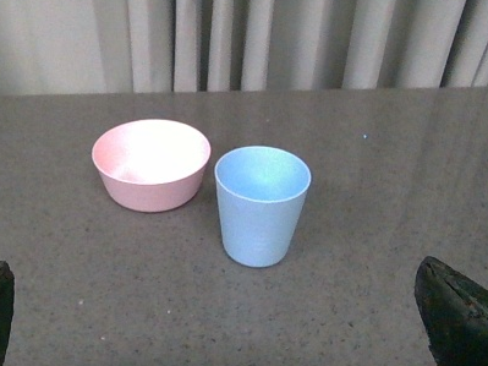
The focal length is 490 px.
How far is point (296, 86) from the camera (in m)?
0.74
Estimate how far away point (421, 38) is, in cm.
68.3
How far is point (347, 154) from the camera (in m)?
0.58
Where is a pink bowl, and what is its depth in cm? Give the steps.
Position in the image: (149, 160)
Endpoints: (96, 165), (204, 165)
Apparent size = 204 - 96 = 108 px
Physical size ≈ 11.2 cm
Depth = focal length · physical size / apparent size = 490 · 11.2 / 108 = 50.8 cm
